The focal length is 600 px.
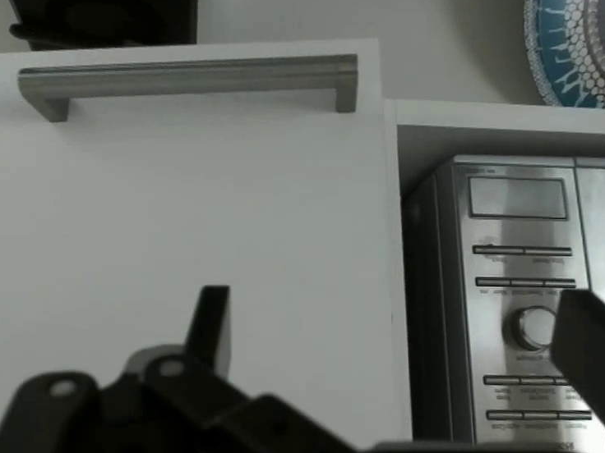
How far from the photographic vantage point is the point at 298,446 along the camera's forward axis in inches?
3.36

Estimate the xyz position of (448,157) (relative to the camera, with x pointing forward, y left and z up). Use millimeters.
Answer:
(445, -106, 50)

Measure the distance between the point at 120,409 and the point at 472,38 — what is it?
0.882 metres

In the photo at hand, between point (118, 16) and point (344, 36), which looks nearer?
point (118, 16)

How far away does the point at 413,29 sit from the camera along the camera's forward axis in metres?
0.877

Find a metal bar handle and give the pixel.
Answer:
[191, 79]

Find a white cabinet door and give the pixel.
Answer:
[76, 205]

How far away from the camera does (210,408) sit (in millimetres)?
98

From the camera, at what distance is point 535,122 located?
16.55 inches

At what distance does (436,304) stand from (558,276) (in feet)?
0.268

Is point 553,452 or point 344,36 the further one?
point 344,36

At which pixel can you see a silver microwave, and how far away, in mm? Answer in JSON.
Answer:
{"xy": [535, 231], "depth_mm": 414}

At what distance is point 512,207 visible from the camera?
0.416 metres

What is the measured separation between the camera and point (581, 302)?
14.9 centimetres

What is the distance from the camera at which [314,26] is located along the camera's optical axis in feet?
2.800

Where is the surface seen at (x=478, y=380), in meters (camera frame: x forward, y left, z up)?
(0.382, -0.111, -0.097)

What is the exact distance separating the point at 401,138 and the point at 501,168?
0.072 metres

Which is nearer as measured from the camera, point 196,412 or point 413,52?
point 196,412

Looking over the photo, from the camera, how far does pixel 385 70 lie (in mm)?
854

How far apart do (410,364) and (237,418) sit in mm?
383
